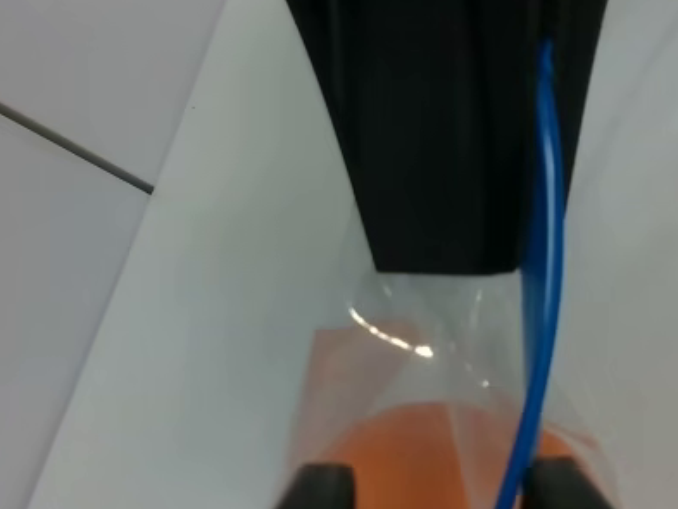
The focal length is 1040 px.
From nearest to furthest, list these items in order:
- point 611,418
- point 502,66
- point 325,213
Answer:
point 502,66 < point 611,418 < point 325,213

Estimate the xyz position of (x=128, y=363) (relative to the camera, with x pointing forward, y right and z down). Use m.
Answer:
(0.533, -0.105, 0.055)

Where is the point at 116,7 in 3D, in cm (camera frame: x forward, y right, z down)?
(55.0, -11.3, -12.5)

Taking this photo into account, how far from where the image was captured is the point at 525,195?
12.9 centimetres

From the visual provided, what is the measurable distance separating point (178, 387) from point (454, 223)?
1.235 ft

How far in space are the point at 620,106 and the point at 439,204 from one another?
0.841ft

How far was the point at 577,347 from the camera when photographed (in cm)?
33.9

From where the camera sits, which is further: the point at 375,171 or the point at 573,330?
the point at 573,330

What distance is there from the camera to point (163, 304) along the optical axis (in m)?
0.53

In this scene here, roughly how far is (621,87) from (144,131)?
286 millimetres

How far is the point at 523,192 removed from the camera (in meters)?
0.13

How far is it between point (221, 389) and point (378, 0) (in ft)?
1.16

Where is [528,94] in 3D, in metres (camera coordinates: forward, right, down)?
(0.125, 0.023, -0.019)

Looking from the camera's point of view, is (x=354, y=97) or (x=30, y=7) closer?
(x=354, y=97)

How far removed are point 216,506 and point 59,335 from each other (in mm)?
154

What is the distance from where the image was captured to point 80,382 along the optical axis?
0.56 m

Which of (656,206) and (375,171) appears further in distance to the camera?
(656,206)

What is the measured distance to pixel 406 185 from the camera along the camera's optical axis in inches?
5.27

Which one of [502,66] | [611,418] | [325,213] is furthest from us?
[325,213]

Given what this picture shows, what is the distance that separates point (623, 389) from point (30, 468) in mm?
329

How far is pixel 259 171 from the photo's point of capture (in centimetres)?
51.9

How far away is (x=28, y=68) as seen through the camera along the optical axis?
0.51 metres

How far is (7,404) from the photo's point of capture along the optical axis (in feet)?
1.71
